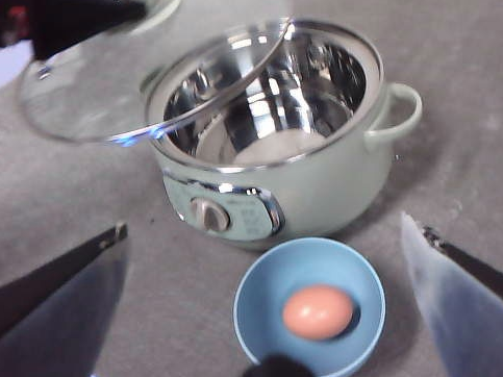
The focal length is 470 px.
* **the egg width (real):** 2.3 inches
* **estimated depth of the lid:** 17.3 inches
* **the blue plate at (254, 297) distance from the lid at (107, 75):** 9.5 inches
